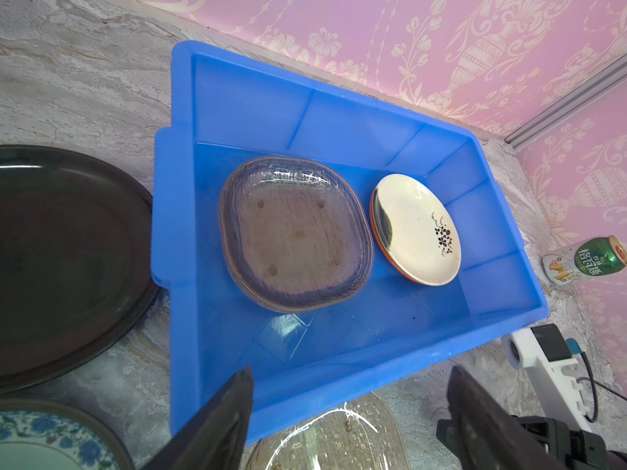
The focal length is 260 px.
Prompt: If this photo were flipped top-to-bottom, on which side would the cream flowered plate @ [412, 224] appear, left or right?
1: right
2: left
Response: 1: right

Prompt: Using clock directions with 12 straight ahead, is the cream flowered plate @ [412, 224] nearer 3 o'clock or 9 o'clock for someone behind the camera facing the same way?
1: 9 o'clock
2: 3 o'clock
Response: 2: 3 o'clock

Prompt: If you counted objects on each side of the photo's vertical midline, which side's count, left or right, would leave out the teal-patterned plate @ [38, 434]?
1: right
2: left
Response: 1: right

